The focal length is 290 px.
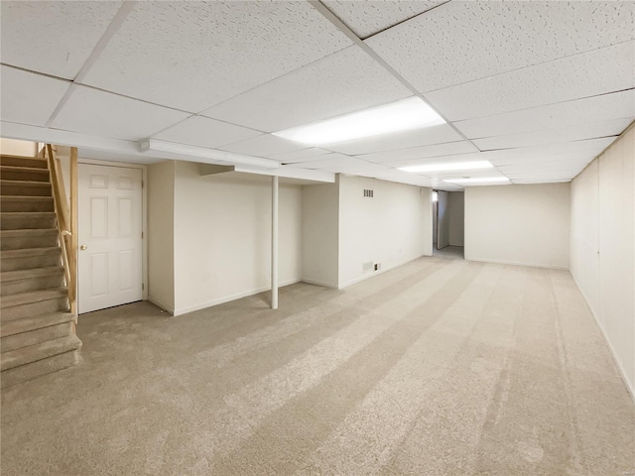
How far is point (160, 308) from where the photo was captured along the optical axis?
4344 mm

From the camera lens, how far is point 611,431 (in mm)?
1990

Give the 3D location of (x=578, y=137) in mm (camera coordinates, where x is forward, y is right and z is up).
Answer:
(2656, 2375, 915)

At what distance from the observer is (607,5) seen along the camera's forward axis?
3.06 ft

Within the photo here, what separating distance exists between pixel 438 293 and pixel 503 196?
14.7ft

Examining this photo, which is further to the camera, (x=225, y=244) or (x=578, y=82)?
(x=225, y=244)

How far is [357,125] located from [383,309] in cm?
295

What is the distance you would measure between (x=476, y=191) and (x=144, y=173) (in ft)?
27.1

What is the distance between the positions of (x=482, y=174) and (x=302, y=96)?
192 inches

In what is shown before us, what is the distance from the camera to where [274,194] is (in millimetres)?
4398

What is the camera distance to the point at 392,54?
1.25m

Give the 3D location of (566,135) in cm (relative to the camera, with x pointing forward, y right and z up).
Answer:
(256, 218, 90)

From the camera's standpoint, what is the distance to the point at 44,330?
2811 mm

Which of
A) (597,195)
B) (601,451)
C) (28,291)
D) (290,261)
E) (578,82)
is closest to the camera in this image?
(578,82)

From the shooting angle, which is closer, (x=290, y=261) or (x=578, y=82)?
(x=578, y=82)

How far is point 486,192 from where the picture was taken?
325 inches

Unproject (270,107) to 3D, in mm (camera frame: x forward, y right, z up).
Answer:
(1885, -304, 841)

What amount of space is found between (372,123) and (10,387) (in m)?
3.70

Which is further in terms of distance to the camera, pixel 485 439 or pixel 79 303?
pixel 79 303

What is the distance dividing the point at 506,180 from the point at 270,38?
285 inches

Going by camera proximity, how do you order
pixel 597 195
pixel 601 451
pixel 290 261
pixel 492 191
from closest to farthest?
pixel 601 451 → pixel 597 195 → pixel 290 261 → pixel 492 191

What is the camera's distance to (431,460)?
5.78 feet

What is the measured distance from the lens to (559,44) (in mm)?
1156
